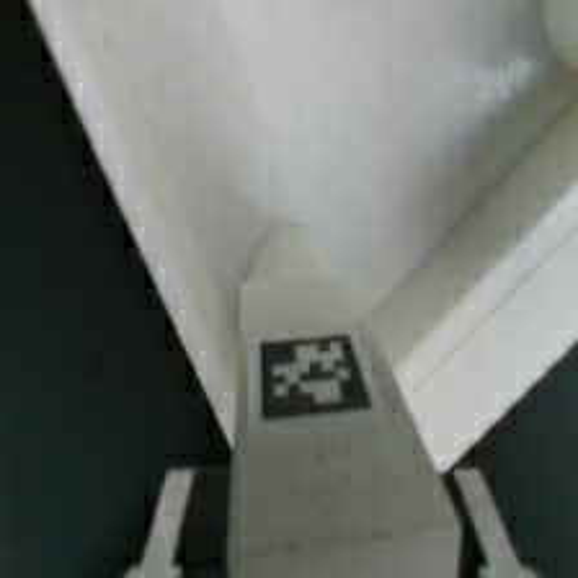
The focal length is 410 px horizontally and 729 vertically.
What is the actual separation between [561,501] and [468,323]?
0.091 m

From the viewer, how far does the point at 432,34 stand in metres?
0.134

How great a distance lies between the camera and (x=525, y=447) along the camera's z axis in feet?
0.548

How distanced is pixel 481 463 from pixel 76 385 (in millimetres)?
158

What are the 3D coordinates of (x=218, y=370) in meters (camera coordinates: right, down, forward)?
(-0.022, 0.014, 0.122)

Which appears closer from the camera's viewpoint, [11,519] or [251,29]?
[251,29]

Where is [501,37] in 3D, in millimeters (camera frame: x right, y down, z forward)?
(69, -46, 135)

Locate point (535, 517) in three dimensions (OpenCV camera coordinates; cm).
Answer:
(10.3, 5.6, 17.4)

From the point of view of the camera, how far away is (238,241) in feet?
0.467

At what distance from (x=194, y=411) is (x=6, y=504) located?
0.075 metres

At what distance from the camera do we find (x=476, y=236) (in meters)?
0.136

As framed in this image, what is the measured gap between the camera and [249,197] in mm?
140

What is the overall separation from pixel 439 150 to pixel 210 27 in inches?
3.16

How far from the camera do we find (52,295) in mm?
142

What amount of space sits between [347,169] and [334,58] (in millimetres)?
21

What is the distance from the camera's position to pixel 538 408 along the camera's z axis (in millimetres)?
164

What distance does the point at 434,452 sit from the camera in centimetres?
13.1

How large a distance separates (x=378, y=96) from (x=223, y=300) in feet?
0.218

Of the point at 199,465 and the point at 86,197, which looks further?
the point at 199,465

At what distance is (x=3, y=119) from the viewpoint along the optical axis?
0.130 metres

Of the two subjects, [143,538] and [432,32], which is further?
[143,538]
